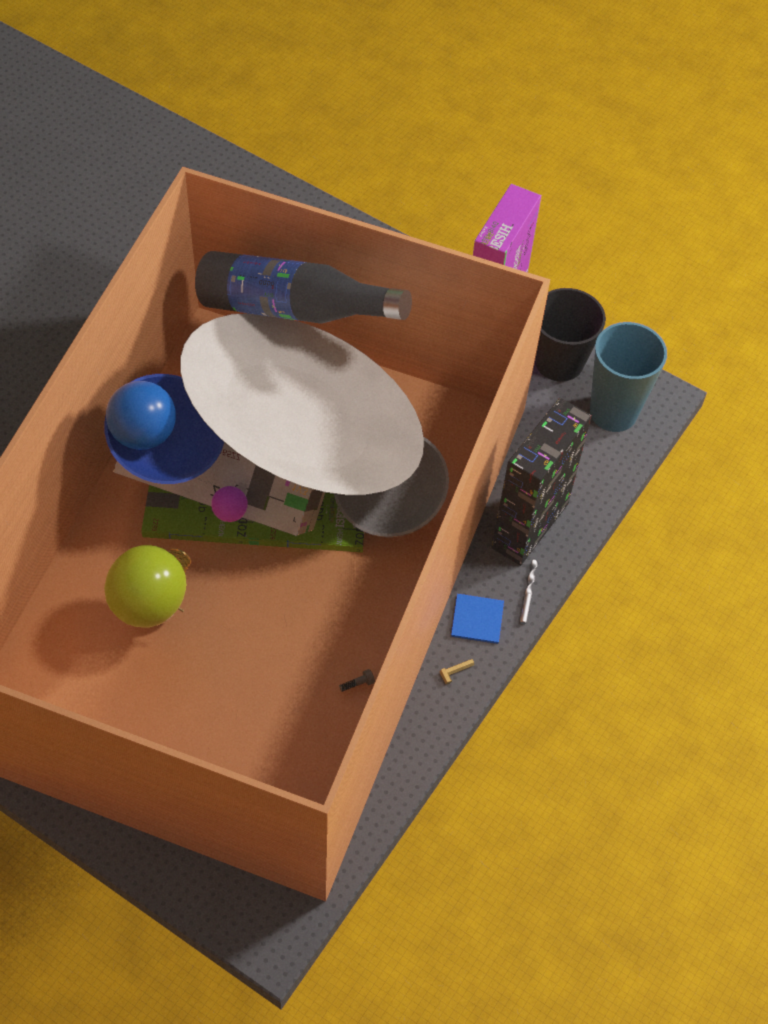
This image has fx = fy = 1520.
How far apart, point to point, are the ball seen at 229,503 and the plate seen at 302,404, in meters?
roughly 0.14 m
Between the tile seen at 477,618 and the surface at 145,323, what's the distance, in meters?
My estimate is 0.47 m.
Depth estimate for the tile seen at 477,618, please. [meters]
1.55 m.
What's the depth of the plate seen at 302,404 in this frame, in meters?
1.56 m or so.
Roughly how far is the surface at 635,348 from the surface at 253,311 in the actual scene, in meters?
~0.42 m
